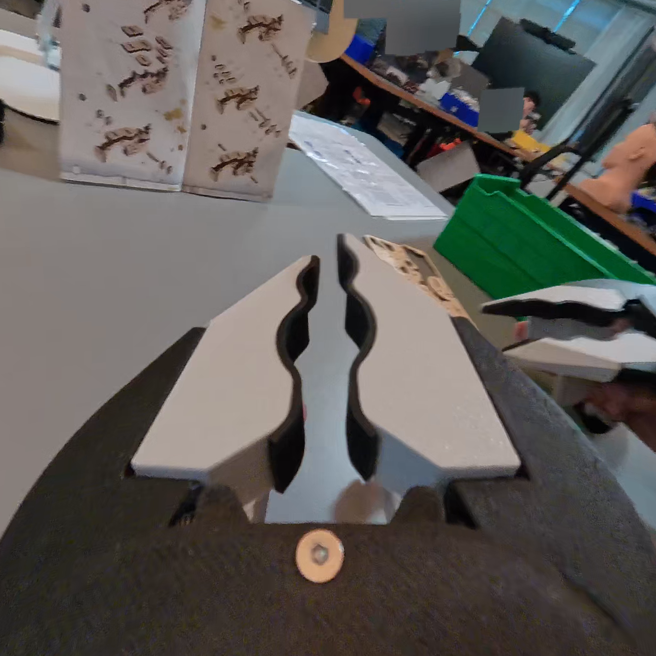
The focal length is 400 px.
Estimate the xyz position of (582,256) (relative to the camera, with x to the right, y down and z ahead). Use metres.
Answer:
(0.263, -0.078, 0.405)

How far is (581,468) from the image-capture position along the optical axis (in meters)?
0.07

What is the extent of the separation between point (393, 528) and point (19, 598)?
48 millimetres

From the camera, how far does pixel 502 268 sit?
464mm

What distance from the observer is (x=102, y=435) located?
71 millimetres

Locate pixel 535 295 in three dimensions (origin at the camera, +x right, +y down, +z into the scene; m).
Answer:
(0.149, -0.026, 0.284)

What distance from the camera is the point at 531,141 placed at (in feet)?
12.60

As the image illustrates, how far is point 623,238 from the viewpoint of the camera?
1.50 metres

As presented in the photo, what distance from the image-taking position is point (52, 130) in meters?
0.29

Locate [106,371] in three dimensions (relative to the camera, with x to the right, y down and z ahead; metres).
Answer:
(-0.102, 0.018, 0.186)

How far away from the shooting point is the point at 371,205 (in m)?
0.50

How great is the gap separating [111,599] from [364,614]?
1.16 inches

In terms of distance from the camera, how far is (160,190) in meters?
0.30

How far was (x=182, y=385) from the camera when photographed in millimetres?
80

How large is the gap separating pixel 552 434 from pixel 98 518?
7.5cm
